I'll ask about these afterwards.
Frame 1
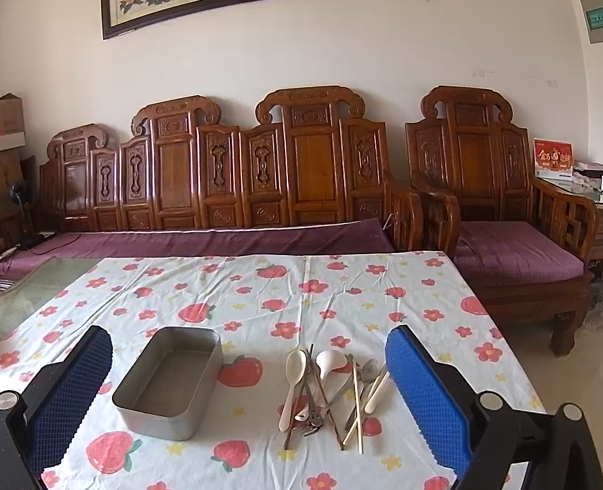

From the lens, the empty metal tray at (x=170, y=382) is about 19 inches away.
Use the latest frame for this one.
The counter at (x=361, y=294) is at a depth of 29 inches.
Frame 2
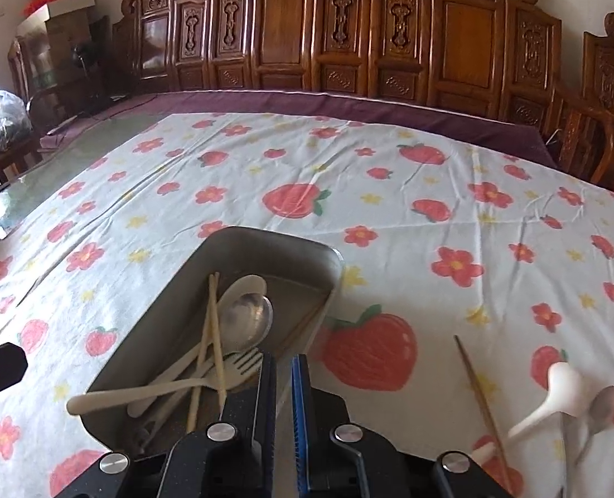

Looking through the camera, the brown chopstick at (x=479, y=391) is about 9 inches away.
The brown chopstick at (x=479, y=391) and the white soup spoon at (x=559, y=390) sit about 3 inches from each other.
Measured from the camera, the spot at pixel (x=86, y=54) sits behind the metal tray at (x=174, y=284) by 39 inches.
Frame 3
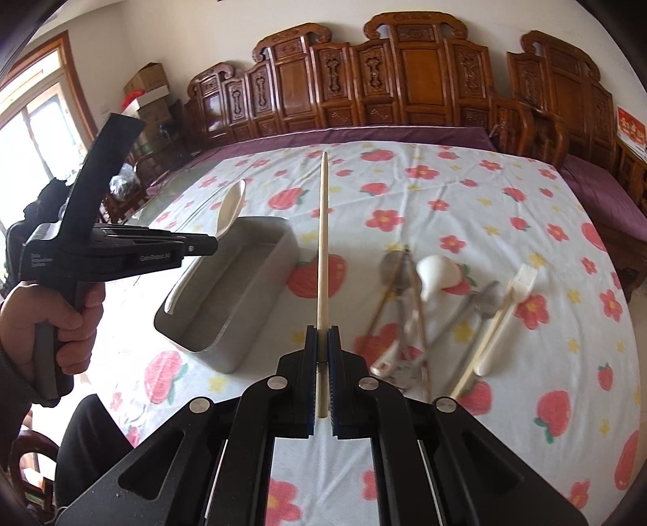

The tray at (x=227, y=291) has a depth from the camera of 13 inches.
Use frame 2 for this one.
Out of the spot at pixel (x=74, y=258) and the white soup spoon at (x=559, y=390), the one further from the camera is the spot at pixel (x=74, y=258).
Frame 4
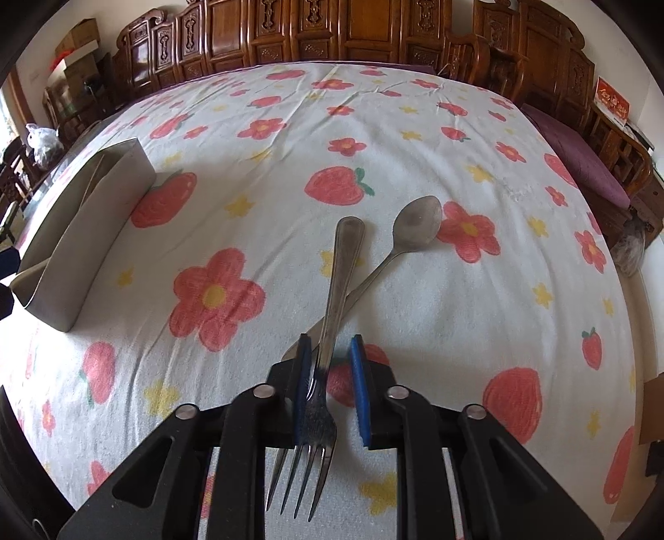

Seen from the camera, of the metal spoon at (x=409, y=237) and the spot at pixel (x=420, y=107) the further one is the spot at pixel (x=420, y=107).
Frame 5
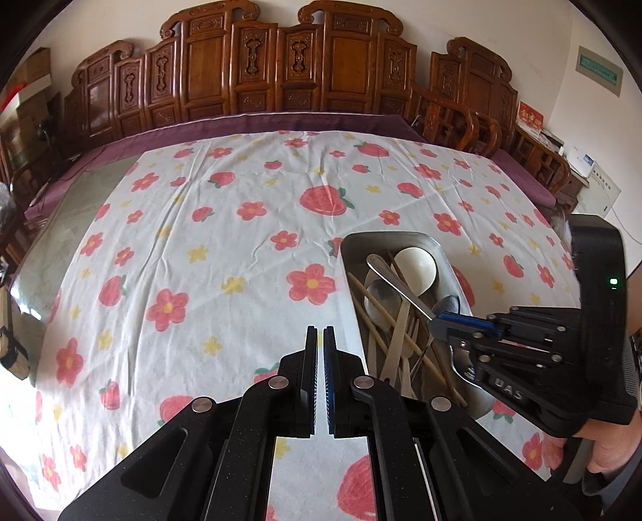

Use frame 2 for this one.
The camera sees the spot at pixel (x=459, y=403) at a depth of 9 inches.
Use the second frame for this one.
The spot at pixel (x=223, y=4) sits 47 inches from the camera.
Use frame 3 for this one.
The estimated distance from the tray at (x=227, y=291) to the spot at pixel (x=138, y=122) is 10 inches.
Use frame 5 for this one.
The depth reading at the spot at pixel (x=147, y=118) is 34 inches.
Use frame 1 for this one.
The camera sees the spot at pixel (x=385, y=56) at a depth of 56 inches.
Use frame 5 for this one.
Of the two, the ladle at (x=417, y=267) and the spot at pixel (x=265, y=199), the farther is the spot at pixel (x=265, y=199).
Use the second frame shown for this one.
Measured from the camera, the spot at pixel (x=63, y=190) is 20 inches away.
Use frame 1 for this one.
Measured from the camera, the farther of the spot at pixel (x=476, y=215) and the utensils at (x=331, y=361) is the spot at pixel (x=476, y=215).
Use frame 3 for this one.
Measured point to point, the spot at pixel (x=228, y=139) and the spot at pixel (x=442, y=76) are 56 inches apart.
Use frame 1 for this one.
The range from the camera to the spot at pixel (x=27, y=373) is 18 inches.
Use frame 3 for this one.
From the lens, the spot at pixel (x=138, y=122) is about 4 inches away.
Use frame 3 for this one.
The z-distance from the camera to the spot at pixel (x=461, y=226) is 13 inches.
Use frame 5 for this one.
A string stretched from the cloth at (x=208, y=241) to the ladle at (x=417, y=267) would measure 11 inches.
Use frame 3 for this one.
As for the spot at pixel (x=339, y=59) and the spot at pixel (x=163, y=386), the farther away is the spot at pixel (x=339, y=59).
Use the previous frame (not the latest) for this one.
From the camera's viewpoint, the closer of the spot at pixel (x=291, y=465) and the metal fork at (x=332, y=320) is the spot at pixel (x=291, y=465).
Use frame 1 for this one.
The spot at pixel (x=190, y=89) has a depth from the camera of 60 inches.
